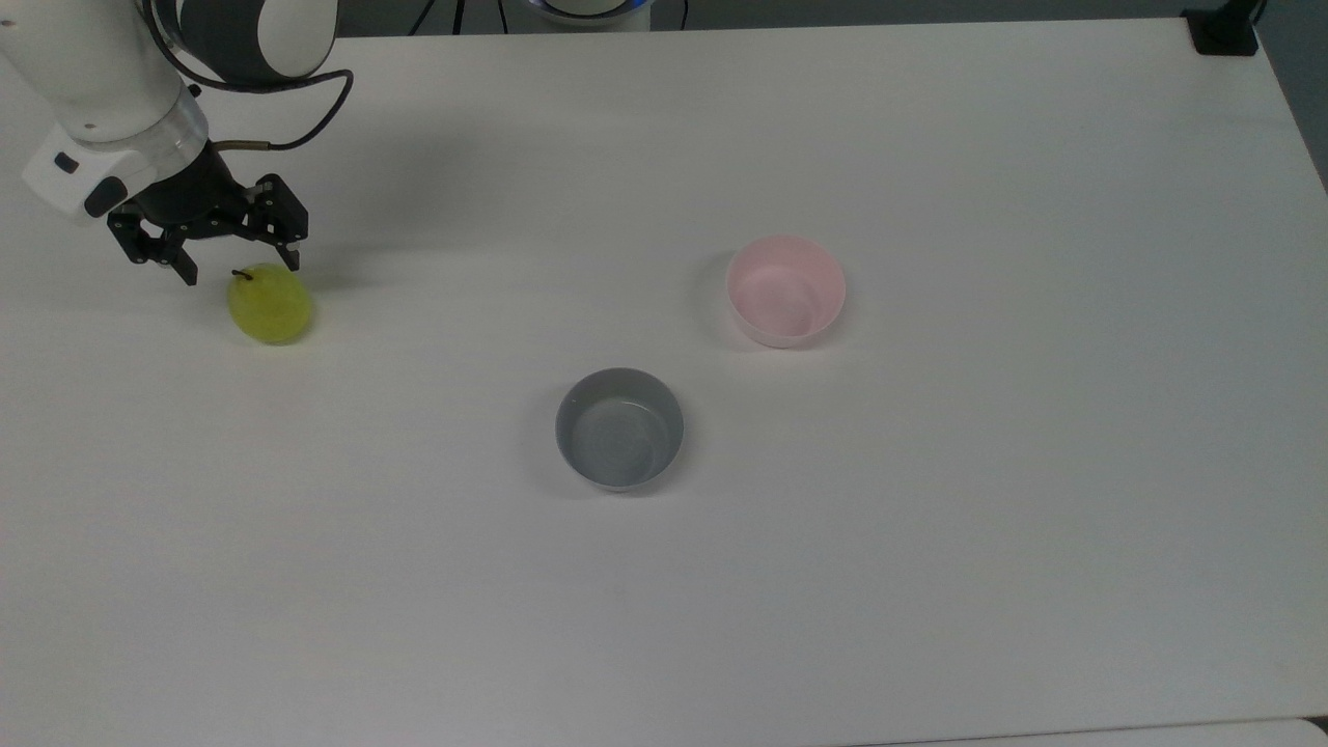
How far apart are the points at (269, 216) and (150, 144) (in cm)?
15.7
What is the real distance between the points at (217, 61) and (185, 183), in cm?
14.4
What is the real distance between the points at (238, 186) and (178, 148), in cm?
9.1
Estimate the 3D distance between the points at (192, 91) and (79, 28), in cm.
13.5
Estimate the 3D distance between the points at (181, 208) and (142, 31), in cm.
14.5
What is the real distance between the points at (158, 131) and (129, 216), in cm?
14.6
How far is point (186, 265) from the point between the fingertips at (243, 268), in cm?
4.7
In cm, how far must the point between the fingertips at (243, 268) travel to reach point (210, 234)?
6.6
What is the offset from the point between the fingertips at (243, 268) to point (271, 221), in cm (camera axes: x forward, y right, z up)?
-3.8, 4.2, 3.7
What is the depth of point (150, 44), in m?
0.64
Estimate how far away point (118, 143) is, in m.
0.65
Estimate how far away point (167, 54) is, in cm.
65.9
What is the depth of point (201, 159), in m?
0.71
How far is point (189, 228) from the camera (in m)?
0.77
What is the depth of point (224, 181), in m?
0.74
